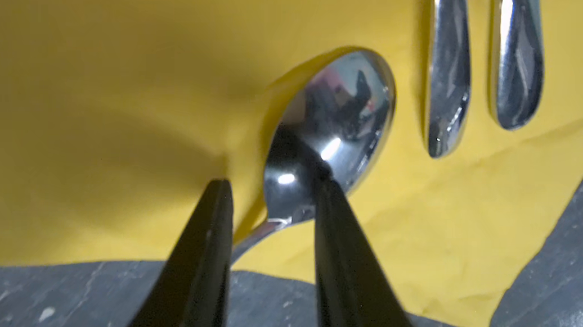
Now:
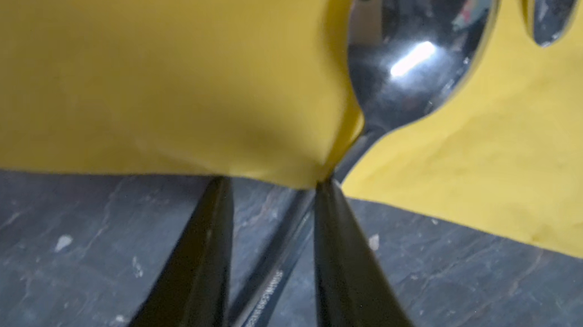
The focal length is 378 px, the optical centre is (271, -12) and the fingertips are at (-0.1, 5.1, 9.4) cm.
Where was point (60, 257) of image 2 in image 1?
[42, 326]
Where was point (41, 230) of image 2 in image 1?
[27, 304]
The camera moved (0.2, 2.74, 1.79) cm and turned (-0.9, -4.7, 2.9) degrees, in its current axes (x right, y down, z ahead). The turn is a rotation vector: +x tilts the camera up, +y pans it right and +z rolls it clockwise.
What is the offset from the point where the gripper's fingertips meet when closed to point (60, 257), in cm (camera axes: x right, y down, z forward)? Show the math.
In image 1: (42, 326)
Lens distortion: small, but non-square pixels can throw off triangulation
Depth by eye ~ 9.6 cm
Right of the camera ~ -5.4 cm
Down from the camera ~ 6.4 cm
Offset = (right, down, depth) - fingertips = (-5.4, 6.4, 9.6) - (-0.1, 5.1, 9.4) = (-5.3, 1.3, 0.2) cm
Would closing now pinch that exact spot? no
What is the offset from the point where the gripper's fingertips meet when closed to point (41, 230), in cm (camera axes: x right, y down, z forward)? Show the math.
In image 1: (27, 304)
Lens distortion: small, but non-square pixels can throw off triangulation
Depth by eye ~ 9.1 cm
Right of the camera ~ -5.6 cm
Down from the camera ~ 5.5 cm
Offset = (right, down, depth) - fingertips = (-5.6, 5.5, 9.1) - (-0.1, 5.1, 9.4) = (-5.5, 0.4, -0.3) cm
Would closing now pinch that exact spot? no
